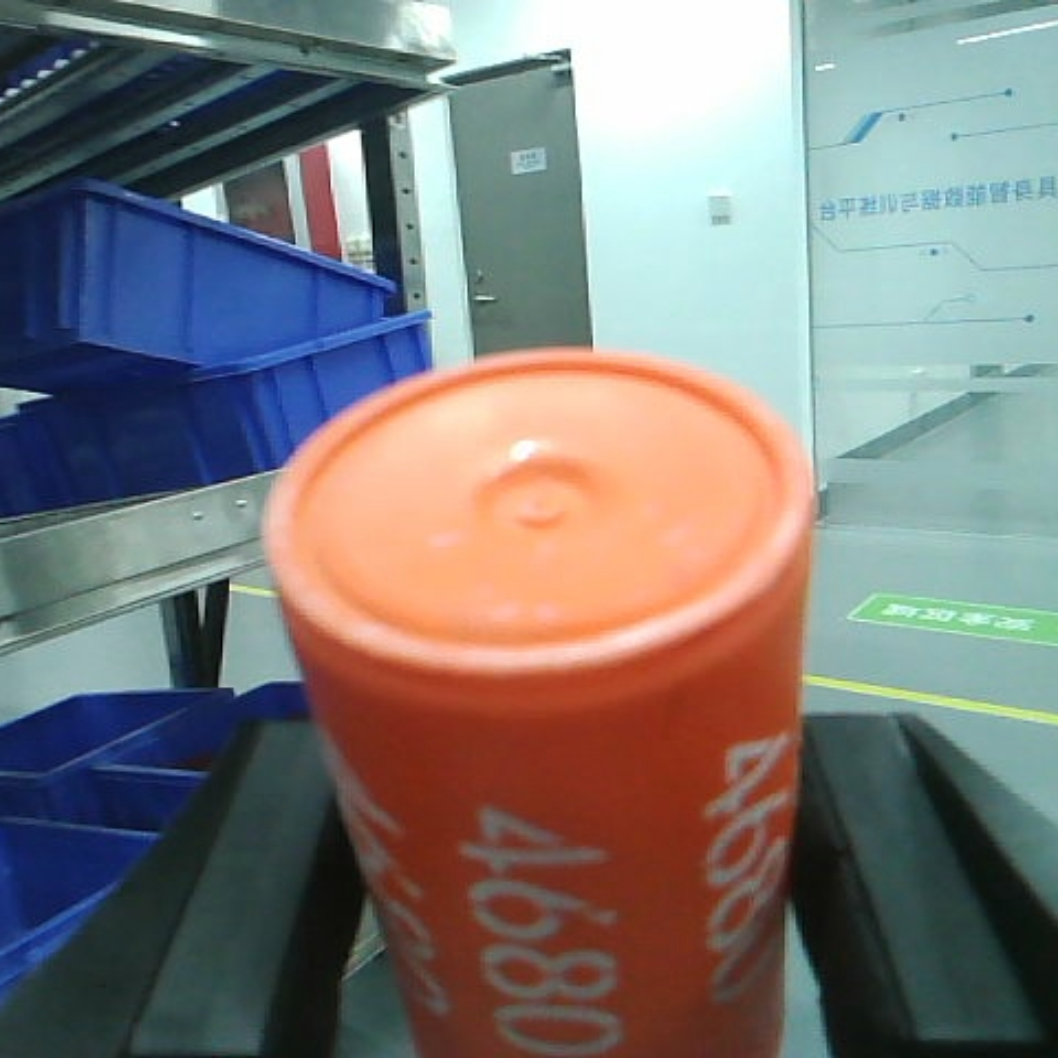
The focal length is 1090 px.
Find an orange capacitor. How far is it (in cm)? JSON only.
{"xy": [554, 706], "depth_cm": 7.4}
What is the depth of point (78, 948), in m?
0.081
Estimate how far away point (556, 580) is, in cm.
7.9
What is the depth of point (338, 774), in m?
0.088
